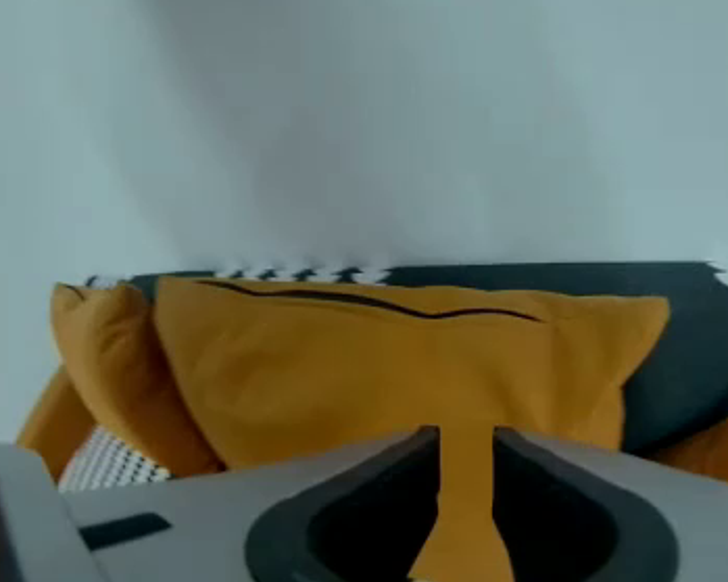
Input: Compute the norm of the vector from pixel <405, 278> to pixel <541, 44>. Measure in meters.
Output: 0.262m
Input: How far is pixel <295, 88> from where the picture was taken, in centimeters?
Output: 26.5cm
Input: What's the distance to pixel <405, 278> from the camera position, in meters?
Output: 0.354m
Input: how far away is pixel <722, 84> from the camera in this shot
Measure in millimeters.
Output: 105mm
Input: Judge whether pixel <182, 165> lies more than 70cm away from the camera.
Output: no
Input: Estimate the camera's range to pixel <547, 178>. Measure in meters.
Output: 0.229m
